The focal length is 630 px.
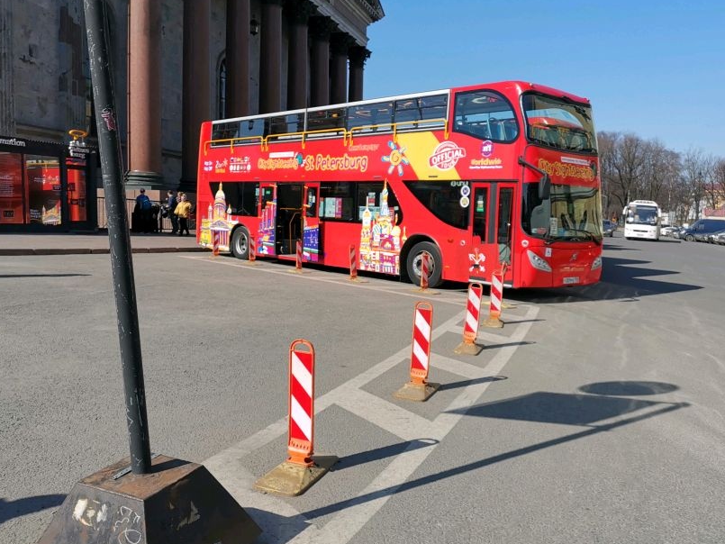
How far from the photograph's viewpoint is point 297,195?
57.0 feet

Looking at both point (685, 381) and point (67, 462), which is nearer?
point (67, 462)

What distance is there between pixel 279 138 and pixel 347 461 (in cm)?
1471

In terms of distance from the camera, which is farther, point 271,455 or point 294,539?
point 271,455

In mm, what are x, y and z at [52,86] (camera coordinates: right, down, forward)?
(-12369, -7397, 24984)

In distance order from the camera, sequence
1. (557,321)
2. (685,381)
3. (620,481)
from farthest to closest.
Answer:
(557,321) > (685,381) > (620,481)

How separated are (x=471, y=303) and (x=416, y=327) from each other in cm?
209

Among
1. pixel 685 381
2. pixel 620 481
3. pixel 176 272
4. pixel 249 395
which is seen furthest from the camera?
pixel 176 272

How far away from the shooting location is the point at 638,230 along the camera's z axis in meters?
49.2

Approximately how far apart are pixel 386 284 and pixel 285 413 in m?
9.62

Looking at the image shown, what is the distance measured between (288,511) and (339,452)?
3.06ft

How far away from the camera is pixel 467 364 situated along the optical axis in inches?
291

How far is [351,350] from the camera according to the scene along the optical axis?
781 cm

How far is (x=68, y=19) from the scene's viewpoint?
25.2 m

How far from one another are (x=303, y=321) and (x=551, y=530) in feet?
20.7

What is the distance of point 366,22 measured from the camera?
163 feet

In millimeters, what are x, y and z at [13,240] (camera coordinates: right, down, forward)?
(-10369, -929, 18719)

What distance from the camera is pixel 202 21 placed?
28067mm

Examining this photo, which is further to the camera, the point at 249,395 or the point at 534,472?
the point at 249,395

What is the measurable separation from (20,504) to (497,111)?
11204mm

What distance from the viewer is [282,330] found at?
876 centimetres

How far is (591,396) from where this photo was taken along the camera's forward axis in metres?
6.17

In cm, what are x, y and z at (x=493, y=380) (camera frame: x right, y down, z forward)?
(140, 116, 671)
